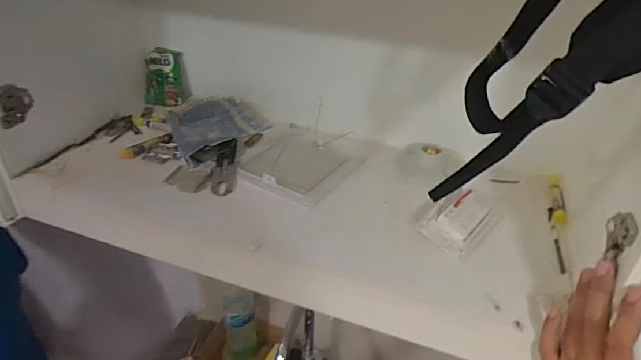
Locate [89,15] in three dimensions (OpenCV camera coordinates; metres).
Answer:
(-0.369, -0.263, 0.704)

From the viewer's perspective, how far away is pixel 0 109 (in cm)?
58.2

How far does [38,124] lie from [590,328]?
0.725m

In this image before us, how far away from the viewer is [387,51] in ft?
2.248

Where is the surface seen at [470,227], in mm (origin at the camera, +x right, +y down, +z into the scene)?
(181, 57, 530)

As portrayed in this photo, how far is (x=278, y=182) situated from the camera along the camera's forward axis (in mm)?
620

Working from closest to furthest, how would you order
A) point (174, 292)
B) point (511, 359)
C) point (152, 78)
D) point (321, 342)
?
point (511, 359) → point (152, 78) → point (321, 342) → point (174, 292)

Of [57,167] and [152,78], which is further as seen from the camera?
[152,78]

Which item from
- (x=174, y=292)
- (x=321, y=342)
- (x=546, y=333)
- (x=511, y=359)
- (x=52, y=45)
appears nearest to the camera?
(x=546, y=333)

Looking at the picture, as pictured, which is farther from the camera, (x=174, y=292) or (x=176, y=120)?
(x=174, y=292)

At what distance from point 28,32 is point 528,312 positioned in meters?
0.733

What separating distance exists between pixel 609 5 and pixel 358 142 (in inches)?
18.29

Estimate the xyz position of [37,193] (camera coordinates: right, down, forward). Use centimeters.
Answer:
(-42.0, 2.0, 65.4)

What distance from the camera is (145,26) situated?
30.59 inches

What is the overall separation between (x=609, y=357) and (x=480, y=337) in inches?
5.07

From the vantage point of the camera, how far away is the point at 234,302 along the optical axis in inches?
42.31

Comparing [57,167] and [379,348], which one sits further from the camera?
[379,348]

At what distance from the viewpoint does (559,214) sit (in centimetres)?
57.8

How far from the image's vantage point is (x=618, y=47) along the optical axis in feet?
0.873

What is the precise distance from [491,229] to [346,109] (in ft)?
0.985

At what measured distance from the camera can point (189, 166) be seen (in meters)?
0.652

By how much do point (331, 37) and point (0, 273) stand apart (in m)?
0.805

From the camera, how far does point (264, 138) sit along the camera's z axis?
2.408 feet
